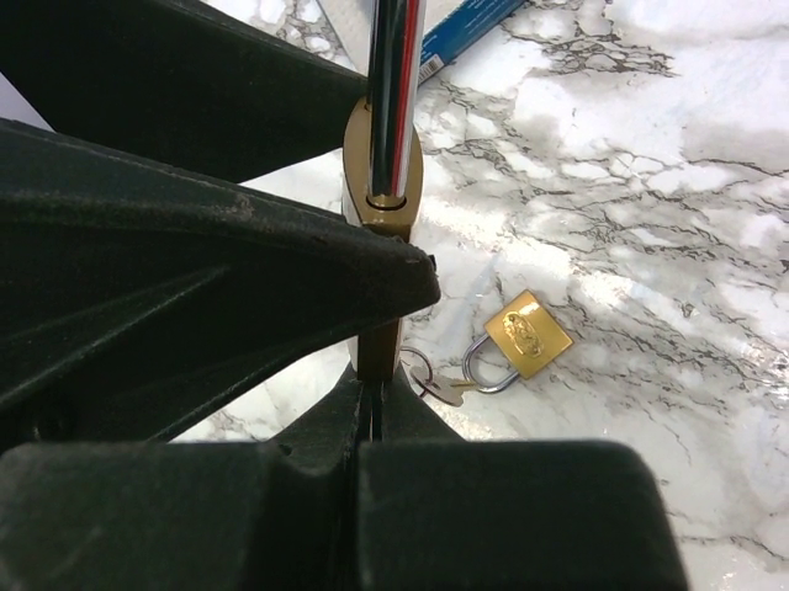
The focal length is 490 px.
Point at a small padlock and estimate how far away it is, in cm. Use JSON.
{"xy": [524, 331], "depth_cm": 24.7}
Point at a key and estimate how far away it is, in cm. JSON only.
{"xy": [448, 388], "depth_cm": 27.5}
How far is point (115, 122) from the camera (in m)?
0.113
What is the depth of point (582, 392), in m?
0.242
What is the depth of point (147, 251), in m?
0.066
